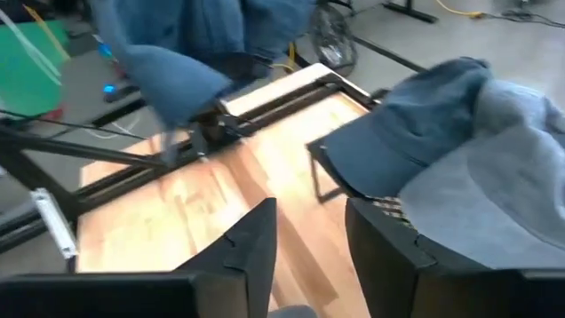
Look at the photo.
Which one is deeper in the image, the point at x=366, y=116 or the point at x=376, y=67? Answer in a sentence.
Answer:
The point at x=376, y=67 is the more distant one.
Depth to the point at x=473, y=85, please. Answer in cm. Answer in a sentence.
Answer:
It's 34.3 cm away.
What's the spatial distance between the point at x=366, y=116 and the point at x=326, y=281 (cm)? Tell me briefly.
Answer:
Just about 26.5 cm.
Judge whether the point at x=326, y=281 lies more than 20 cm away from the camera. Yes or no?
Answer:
Yes
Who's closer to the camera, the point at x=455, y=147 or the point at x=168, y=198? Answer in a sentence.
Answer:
I'd say the point at x=455, y=147.
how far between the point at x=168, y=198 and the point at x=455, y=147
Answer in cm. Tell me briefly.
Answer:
About 57.5 cm apart.
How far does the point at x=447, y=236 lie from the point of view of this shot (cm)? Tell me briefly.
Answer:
Maybe 25.5 cm.
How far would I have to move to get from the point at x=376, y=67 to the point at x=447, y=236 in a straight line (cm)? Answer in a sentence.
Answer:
My estimate is 250.5 cm.
